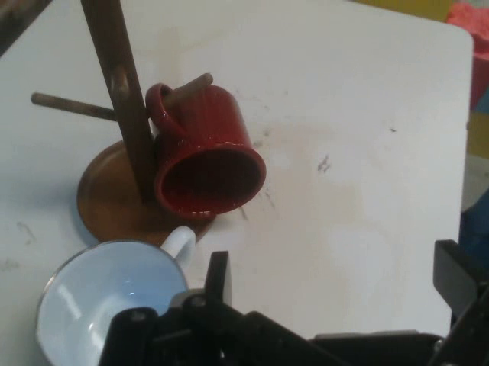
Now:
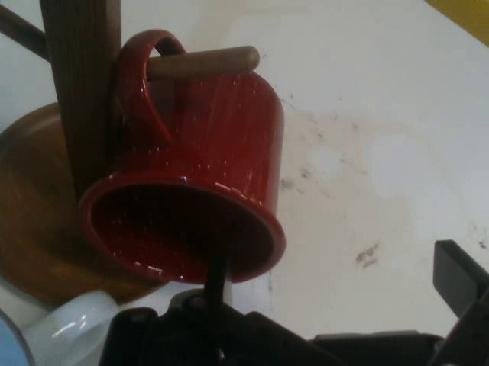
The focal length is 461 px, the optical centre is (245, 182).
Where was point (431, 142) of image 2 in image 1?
[339, 81]
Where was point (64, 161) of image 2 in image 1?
[122, 182]
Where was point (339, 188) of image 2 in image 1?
[291, 133]
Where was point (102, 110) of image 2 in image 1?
[146, 134]
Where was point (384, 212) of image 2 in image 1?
[324, 136]
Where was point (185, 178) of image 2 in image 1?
[201, 146]
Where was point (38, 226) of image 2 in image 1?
[127, 221]
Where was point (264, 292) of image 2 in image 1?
[270, 208]
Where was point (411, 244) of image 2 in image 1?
[347, 148]
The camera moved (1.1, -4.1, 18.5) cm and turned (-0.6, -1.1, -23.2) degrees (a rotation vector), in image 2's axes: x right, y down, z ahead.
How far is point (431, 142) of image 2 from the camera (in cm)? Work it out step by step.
Match in image 1: (339, 81)
Lens distortion: small
With the camera's turn undone = (339, 81) rotated by (0.6, 1.1, 23.2) degrees = (382, 123)
Shift in x = 382 - 431 = -49 px
Pixels from centre = 382 - 245 = 137 px
Depth = (focal length * move right - pixels from centre * move ahead) / shift = (461 * 1.1 - 137 * 18.5) / (-49) = (507.1 - 2534.5) / (-49) = -2027.4 / (-49) = 41.4 cm
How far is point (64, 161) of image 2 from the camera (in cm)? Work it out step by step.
Match in image 1: (122, 182)
Lens distortion: small
With the camera's turn undone = (122, 182) rotated by (0.6, 1.1, 23.2) degrees = (142, 131)
Shift in x = 142 - 64 = 78 px
Pixels from centre = 142 - 245 = -103 px
Depth = (focal length * move right - pixels from centre * move ahead) / shift = (461 * 1.1 - (-103) * 18.5) / 78 = (507.1 - (-1905.5)) / 78 = 2412.6 / 78 = 30.9 cm
